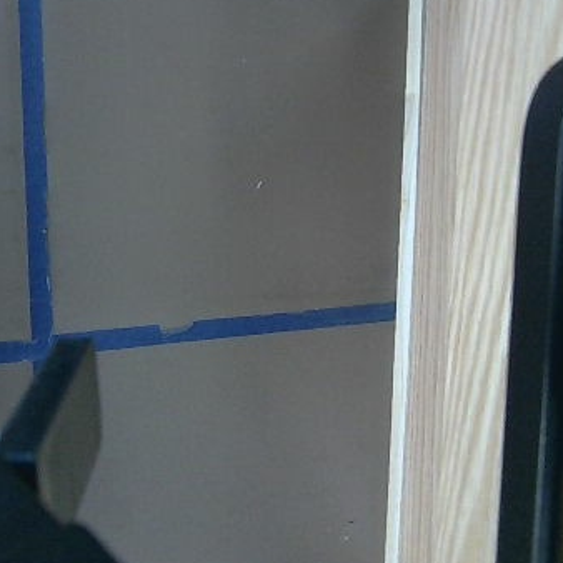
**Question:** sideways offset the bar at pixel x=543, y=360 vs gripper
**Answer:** 1.4in right

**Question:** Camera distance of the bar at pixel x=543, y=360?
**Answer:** ~5.4in

